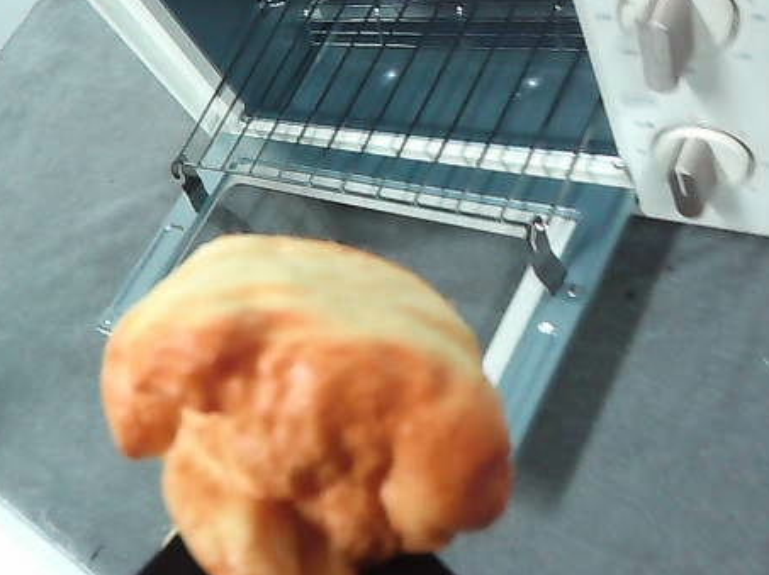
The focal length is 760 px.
Estimate how far from the lens the golden-orange lumpy bread loaf is. (Unit: mm) Use a full sentence.
Answer: The depth at the golden-orange lumpy bread loaf is 80 mm.
How wide is the golden-orange lumpy bread loaf from the gripper's point of view? (Unit: mm) Use a full sentence.
Answer: Measured across, the golden-orange lumpy bread loaf comes to 44 mm.
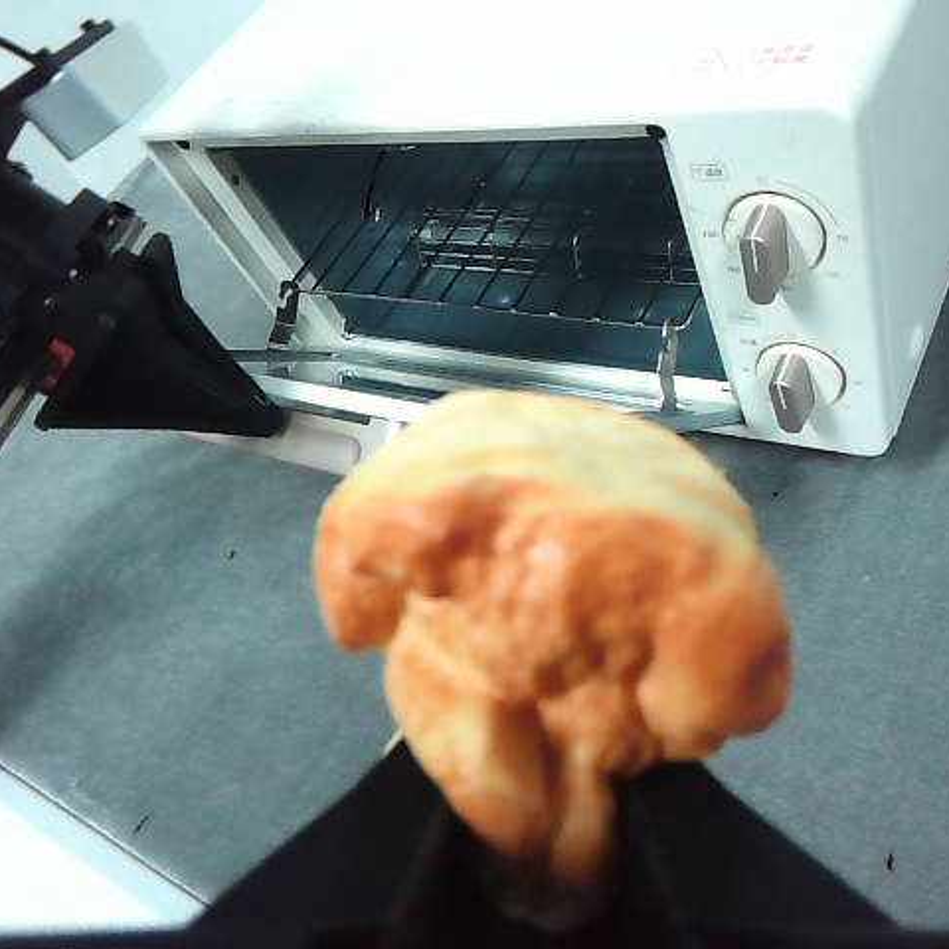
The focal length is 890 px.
Estimate how far from the lens the golden-orange lumpy bread loaf is. (Unit: mm) Use a full sentence.
Answer: The depth at the golden-orange lumpy bread loaf is 80 mm.
